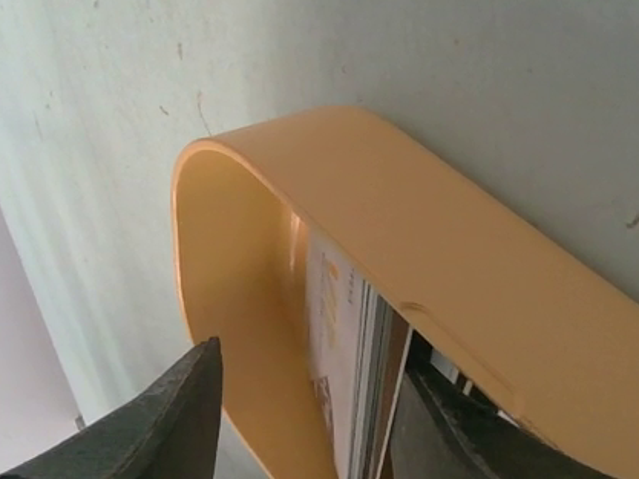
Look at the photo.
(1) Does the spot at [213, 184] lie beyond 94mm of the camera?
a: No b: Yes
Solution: b: Yes
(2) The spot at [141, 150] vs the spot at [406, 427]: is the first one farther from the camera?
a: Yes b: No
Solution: a: Yes
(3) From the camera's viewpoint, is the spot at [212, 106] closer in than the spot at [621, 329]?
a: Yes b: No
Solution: b: No
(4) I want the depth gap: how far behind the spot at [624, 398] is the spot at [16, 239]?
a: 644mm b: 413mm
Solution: a: 644mm
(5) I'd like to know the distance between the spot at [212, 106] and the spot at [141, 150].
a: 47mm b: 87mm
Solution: b: 87mm
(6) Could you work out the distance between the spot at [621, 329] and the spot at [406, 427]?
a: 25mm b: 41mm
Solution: b: 41mm
